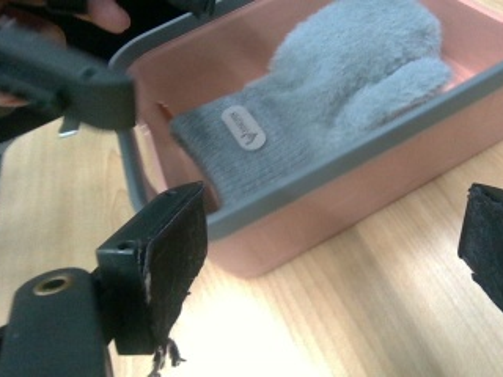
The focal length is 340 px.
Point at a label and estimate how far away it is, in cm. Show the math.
Position in the image: (242, 126)
Endpoints: (233, 135), (256, 119)
Span in the image = sqrt((256 - 233)^2 + (135 - 119)^2) = 28 px
Real span ≈ 1.7 cm
Depth = focal length * real span / span in the image = 340 * 1.7 / 28 = 20.6 cm
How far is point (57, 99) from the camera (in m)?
0.109
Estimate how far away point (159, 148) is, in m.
0.238
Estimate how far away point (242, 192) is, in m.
0.185
